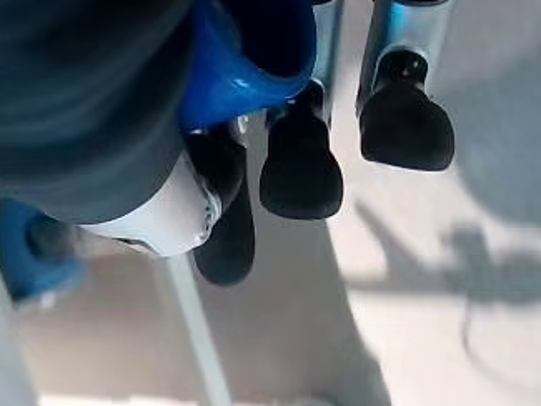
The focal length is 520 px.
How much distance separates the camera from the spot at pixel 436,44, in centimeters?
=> About 14.3 cm.
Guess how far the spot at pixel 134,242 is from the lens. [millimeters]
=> Close to 111 mm.
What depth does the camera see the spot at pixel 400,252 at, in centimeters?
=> I'd estimate 63.7 cm.
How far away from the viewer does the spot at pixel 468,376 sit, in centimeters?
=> It's roughly 63.4 cm from the lens.
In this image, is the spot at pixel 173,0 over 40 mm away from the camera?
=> Yes.
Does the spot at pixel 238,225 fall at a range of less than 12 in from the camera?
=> Yes.
